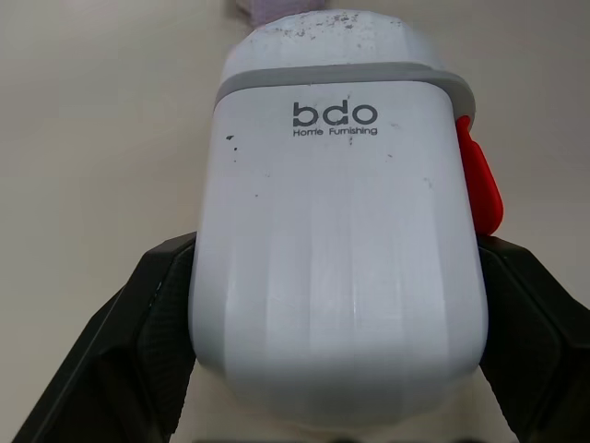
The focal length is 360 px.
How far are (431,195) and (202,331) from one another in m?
0.053

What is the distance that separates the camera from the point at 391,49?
3.49 inches

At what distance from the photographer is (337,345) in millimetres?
62

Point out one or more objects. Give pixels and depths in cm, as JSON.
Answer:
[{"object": "white soap case", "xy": [339, 249], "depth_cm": 6.7}, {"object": "red latch", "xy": [479, 179], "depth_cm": 8.8}]

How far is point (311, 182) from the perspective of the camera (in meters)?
0.075

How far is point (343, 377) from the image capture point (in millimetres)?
62

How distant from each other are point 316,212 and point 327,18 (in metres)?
0.058

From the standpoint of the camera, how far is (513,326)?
6.5 centimetres

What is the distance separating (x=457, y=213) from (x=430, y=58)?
42 millimetres

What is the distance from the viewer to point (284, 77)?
88mm

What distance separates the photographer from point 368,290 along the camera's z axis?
64mm

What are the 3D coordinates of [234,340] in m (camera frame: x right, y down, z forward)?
(-0.011, 0.021, 0.065)

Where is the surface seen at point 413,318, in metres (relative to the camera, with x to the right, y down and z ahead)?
(0.021, 0.017, 0.063)

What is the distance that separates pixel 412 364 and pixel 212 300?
3.8 cm

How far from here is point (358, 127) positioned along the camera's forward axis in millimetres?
80
